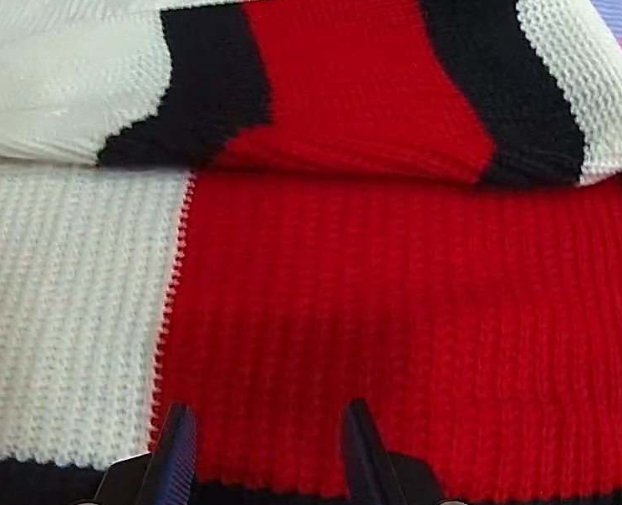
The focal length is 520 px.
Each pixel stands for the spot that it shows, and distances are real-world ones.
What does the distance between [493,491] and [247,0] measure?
0.27 m

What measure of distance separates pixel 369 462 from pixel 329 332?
83 millimetres

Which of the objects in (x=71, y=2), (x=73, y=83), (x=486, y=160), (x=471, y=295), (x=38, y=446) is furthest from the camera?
(x=71, y=2)

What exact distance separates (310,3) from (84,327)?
20.7 centimetres

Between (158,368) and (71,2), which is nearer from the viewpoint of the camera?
(158,368)

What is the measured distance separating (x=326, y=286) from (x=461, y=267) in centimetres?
5.2

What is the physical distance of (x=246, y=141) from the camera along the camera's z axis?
21.5cm

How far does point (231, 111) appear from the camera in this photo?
228mm

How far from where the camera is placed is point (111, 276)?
188 mm

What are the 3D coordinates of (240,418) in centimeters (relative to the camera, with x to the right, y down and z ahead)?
(-2.3, 5.4, 16.2)

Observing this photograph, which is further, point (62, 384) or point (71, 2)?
point (71, 2)

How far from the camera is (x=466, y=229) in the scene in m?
0.20

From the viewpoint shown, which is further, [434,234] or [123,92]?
[123,92]

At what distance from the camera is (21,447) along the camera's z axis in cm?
15.1

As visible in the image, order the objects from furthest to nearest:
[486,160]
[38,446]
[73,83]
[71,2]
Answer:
[71,2] → [73,83] → [486,160] → [38,446]

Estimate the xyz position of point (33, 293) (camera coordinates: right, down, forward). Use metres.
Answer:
(-0.109, 0.015, 0.183)

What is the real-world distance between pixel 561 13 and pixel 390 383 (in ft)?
0.73

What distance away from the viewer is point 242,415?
0.533 ft

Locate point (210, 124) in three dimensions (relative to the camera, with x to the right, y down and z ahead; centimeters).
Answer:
(-4.4, -5.7, 22.2)

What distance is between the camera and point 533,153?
21.5 centimetres

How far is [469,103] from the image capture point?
0.769 feet

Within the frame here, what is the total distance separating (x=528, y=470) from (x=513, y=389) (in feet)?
0.10

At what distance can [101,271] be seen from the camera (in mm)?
188
